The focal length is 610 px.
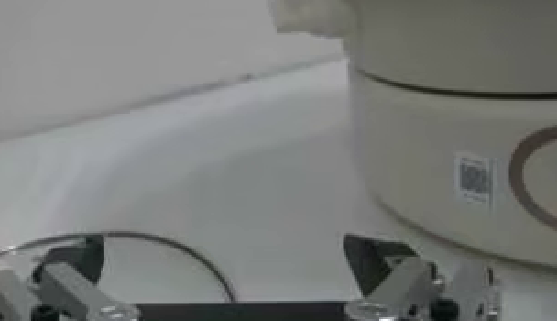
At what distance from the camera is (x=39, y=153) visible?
2.090ft

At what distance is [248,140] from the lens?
0.539m

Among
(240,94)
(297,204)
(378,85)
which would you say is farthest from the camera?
(240,94)

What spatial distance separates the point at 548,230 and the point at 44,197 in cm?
40.4

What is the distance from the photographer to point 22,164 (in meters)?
0.617

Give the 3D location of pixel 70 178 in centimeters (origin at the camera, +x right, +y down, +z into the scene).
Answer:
(-19.5, 1.8, 54.8)

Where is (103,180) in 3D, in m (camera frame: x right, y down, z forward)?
(-0.156, 0.018, 0.525)

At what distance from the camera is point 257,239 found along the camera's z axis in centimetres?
38.2

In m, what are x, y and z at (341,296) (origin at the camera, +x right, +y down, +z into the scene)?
(0.030, 0.067, 0.316)

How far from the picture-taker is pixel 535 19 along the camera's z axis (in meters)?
0.237

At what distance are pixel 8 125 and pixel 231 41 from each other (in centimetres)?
29.7

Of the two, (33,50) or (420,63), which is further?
(33,50)

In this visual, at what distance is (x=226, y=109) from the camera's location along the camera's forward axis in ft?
2.087

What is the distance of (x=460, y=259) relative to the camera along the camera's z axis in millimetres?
314

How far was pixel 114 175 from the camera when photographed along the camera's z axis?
20.83 inches

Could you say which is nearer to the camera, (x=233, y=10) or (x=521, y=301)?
(x=521, y=301)

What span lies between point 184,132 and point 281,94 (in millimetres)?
112

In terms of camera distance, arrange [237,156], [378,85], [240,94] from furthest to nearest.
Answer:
[240,94] > [237,156] > [378,85]

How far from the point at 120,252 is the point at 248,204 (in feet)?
0.308

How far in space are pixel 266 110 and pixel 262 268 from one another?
0.274 meters

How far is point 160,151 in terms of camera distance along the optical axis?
0.563 m

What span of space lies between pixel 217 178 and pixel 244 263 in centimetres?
13.0
